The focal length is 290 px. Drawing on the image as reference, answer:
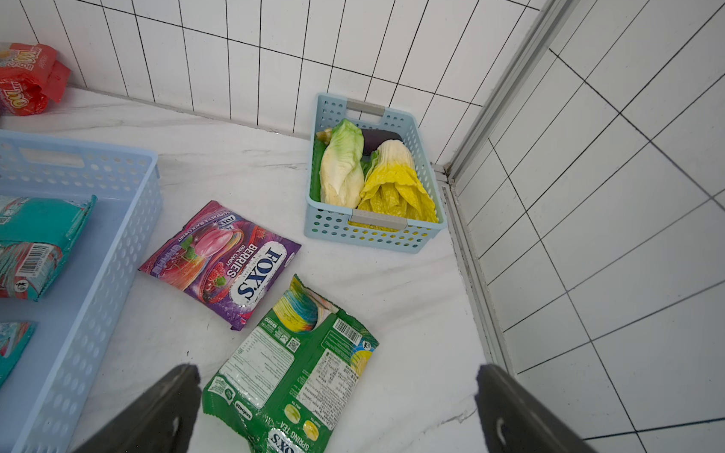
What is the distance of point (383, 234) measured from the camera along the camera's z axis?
17.24 inches

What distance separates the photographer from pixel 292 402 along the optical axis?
0.981 feet

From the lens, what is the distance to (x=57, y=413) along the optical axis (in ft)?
0.690

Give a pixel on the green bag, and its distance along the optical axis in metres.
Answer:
[289, 381], 0.309 metres

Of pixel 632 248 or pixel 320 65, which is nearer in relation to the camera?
pixel 632 248

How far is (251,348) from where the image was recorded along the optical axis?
1.031ft

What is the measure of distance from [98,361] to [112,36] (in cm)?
52.6

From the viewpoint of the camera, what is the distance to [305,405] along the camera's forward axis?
11.83 inches

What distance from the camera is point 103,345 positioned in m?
0.274

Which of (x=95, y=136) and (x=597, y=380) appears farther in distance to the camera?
(x=95, y=136)

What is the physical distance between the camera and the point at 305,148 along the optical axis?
56.9 cm

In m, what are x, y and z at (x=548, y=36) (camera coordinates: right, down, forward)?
(0.298, -0.288, 0.483)

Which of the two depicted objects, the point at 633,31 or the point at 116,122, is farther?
the point at 116,122

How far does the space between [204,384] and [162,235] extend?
0.644ft

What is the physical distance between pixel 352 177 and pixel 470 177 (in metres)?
0.332

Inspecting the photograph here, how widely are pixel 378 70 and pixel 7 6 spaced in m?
0.651

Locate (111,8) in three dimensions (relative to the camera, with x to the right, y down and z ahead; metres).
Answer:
(-0.432, -0.349, 0.443)

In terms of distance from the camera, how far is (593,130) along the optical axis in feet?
1.318
